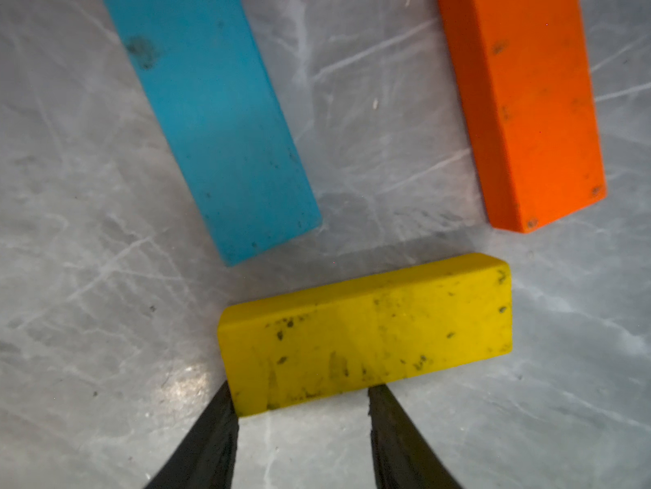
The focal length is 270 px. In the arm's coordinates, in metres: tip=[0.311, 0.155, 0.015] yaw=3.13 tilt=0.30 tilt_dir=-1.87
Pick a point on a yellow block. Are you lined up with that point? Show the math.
Yellow block: pixel (367, 335)
Spot straight below the gripper: (306, 385)
Gap right in the picture ≈ 0.018 m
Gap up in the picture ≈ 0.025 m
Picture right, in the arm's axes = (cos(yaw), sin(yaw)) = (cos(3.13), sin(3.13)) = (-1.000, 0.012)
Picture up, in the arm's axes = (-sin(yaw), cos(yaw)) = (-0.012, -1.000)
Move = gap right × picture right + gap up × picture up = 0.018 × (-1.000, 0.012) + 0.025 × (-0.012, -1.000) = (-0.018, -0.025) m
Goal = tip + move = (0.311, 0.155) + (-0.018, -0.025) = (0.293, 0.130) m
Length of the move = √((-0.018)² + (-0.025)²) = 0.031 m
Lined up (within 0.02 m)? 0.031 ≥ 0.02, so no
